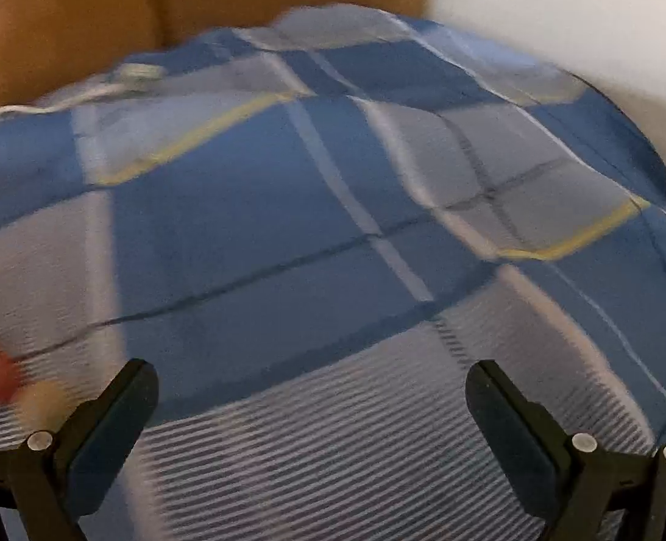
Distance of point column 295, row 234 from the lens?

7.1 inches

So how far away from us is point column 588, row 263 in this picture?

6.7 inches

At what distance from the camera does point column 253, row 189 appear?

7.7 inches

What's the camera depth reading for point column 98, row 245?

6.6 inches

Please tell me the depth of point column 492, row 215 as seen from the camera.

7.5 inches

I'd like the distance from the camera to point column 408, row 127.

7.8 inches

